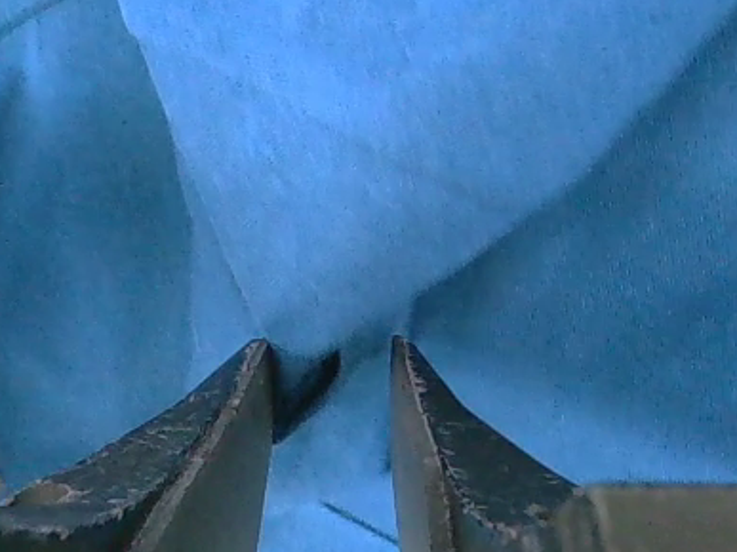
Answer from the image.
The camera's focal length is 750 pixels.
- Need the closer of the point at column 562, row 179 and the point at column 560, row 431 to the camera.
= point at column 562, row 179
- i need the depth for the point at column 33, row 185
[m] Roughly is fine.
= 0.16
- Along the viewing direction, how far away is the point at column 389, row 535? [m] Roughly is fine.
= 0.19
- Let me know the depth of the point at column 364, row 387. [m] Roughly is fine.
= 0.16
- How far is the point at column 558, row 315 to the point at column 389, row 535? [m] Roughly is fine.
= 0.08
